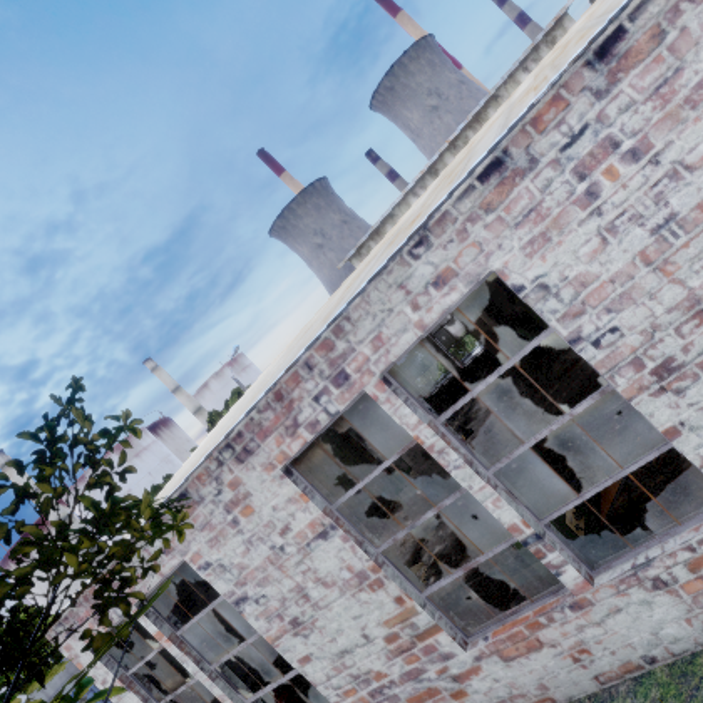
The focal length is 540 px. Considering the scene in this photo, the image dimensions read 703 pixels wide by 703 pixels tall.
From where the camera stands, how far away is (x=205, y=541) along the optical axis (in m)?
8.01

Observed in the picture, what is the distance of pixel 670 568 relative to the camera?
5.34 meters

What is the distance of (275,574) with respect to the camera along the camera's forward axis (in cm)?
773

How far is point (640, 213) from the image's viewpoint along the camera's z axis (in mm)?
4047

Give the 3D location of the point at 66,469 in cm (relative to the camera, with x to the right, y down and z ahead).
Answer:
(-237, 94, 493)

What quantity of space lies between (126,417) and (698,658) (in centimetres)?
604

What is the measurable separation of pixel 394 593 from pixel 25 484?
14.0 ft

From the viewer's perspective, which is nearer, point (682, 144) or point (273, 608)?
point (682, 144)

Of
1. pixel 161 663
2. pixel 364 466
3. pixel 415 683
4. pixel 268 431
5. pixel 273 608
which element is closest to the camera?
pixel 268 431

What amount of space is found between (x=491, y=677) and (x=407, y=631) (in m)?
1.11

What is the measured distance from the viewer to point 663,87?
3.60 metres

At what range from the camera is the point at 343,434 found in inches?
721

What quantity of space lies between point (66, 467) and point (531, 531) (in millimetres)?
4487

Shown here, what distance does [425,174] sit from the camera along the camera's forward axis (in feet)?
86.6

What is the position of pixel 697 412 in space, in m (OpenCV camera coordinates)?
(3.06, 0.52, 4.57)

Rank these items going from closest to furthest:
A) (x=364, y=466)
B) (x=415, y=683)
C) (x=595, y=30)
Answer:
(x=595, y=30), (x=415, y=683), (x=364, y=466)

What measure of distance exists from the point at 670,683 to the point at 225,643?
9184 millimetres

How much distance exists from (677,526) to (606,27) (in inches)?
183

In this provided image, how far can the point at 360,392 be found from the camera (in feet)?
19.9

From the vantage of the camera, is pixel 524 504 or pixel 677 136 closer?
pixel 677 136

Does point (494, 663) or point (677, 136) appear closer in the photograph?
point (677, 136)

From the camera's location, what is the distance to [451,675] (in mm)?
7211

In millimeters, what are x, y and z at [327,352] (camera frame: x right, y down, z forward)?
(-233, -30, 5854)
